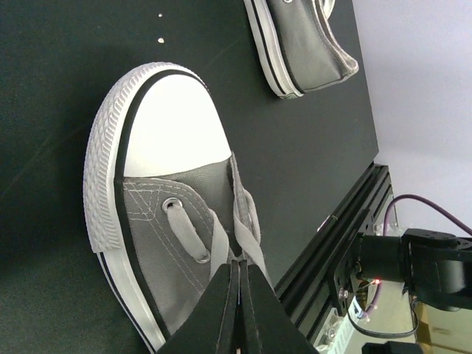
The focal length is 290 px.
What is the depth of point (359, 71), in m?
0.544
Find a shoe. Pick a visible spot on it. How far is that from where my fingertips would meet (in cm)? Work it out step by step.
Where the fingertips would meet: at (238, 279), depth ≈ 9.6 cm
Shoe: at (302, 57), depth ≈ 25.8 cm
Ahead = object depth − fingertip depth = 25.8 − 9.6 = 16.2 cm
Right of the fingertips ≈ 5.8 cm
Down from the fingertips ≈ -14.2 cm
Straight-line distance = √(ahead² + right² + down²) = √(16.2² + 5.8² + (-14.2)²) = 22.3 cm
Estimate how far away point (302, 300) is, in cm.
30.7
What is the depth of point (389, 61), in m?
0.552
